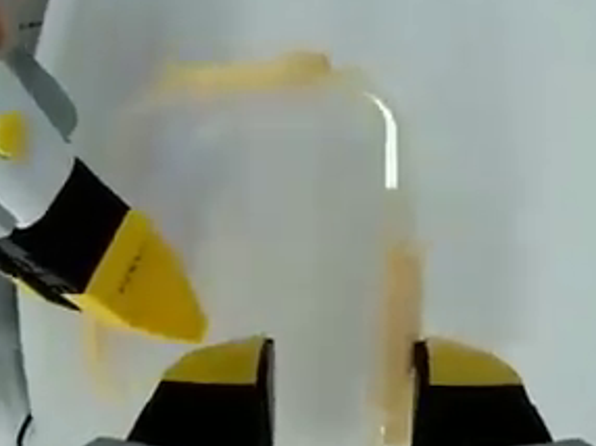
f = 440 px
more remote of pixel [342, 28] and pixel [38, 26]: Pixel [38, 26]
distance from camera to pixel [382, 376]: 7.7 inches
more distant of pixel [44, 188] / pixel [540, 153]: Pixel [540, 153]
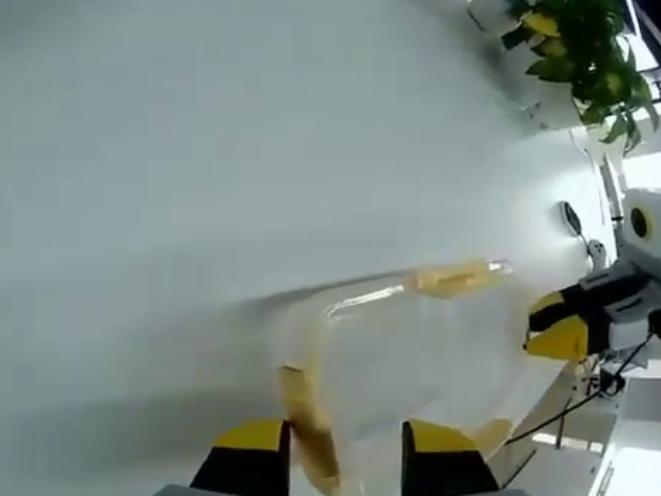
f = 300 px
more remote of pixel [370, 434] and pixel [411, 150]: Pixel [411, 150]
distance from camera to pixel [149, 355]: 5.1 inches
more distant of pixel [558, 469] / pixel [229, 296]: Pixel [558, 469]
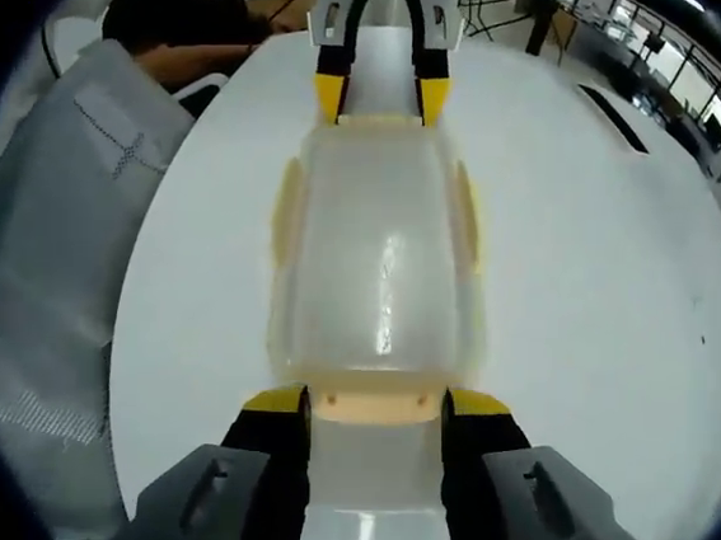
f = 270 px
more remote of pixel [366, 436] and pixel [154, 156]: Pixel [154, 156]
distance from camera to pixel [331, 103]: 6.4 inches
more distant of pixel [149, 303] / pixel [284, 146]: Pixel [284, 146]
